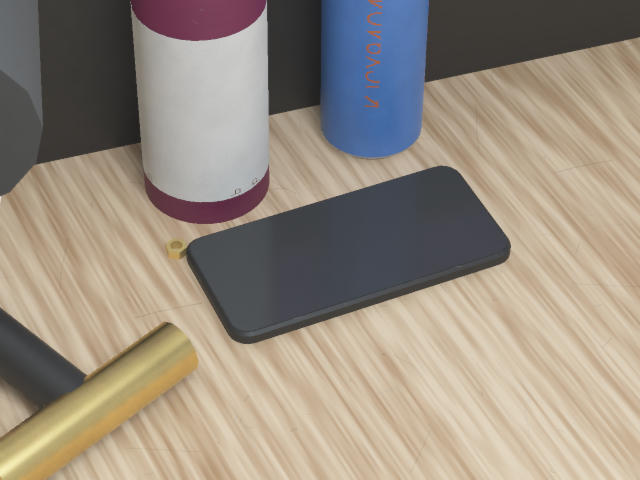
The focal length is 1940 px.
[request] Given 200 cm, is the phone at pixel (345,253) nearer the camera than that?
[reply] yes
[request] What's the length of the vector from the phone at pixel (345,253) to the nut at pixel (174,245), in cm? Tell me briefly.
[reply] Looks like 8.5 cm.
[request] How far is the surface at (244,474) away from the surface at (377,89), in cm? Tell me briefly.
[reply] About 21.9 cm.
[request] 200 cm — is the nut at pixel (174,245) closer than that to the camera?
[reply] yes
